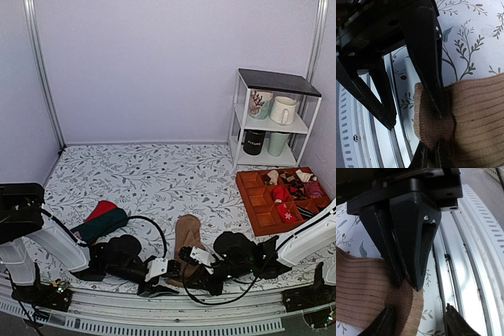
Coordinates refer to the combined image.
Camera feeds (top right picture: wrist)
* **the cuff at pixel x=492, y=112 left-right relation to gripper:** right
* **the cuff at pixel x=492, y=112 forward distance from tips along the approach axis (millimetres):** 7
